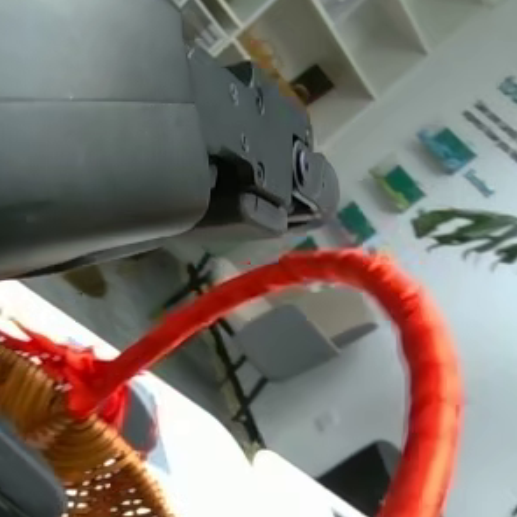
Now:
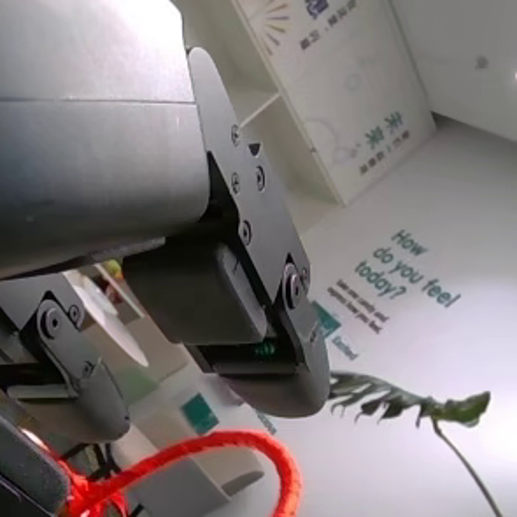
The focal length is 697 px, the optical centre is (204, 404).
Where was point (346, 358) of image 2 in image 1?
[480, 195]
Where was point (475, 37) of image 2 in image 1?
out of view
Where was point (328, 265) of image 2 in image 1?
[465, 82]
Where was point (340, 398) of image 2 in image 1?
[475, 243]
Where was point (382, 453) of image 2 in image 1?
out of view
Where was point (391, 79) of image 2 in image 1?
out of view
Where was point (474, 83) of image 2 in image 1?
out of view
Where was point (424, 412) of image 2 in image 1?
out of view
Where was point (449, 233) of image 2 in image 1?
out of view
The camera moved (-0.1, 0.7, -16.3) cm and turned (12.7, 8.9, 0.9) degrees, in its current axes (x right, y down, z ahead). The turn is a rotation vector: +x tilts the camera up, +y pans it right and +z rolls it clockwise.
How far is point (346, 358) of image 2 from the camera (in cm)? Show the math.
Same point in image 1: (480, 195)
Lens distortion: small
With the camera's turn undone = (480, 195) rotated by (-12.7, -8.9, -0.9) degrees = (351, 358)
Disparity in x = 351 - 346 = 5 px, too small to triangulate
Depth ≈ 338.4 cm
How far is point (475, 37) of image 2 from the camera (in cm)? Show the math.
Same point in image 1: out of view, so can't triangulate
Depth ≈ 312.0 cm
